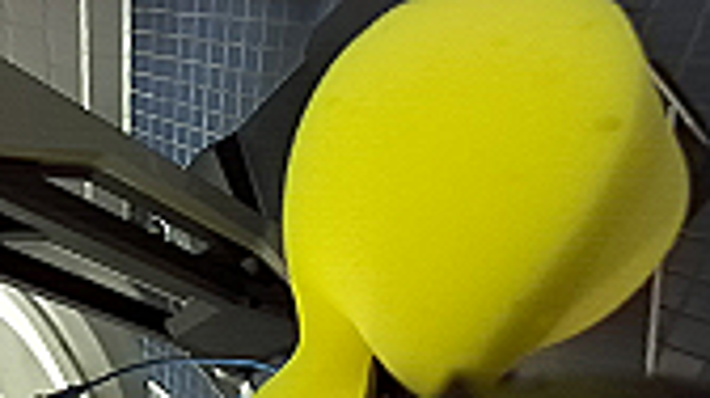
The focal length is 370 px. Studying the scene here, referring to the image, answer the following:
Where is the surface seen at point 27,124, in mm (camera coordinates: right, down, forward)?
(-172, -42, 198)

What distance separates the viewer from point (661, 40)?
0.445 meters

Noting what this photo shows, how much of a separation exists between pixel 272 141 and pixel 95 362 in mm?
414

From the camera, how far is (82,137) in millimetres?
216

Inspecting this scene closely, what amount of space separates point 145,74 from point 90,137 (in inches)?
35.95

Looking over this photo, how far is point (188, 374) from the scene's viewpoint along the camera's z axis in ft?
3.561

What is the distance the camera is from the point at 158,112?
3.240ft

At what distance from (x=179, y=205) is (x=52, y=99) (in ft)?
0.305

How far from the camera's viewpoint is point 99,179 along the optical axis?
0.224 meters

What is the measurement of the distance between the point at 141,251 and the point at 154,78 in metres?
0.917

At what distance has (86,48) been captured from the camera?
3.088 feet

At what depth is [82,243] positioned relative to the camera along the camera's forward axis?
210 mm

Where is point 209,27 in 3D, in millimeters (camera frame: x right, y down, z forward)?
(-310, -399, 839)

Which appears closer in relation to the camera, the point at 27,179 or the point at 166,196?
the point at 27,179

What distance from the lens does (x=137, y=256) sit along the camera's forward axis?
218 mm

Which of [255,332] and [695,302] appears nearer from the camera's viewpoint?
[255,332]

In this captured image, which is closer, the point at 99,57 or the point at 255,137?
the point at 255,137
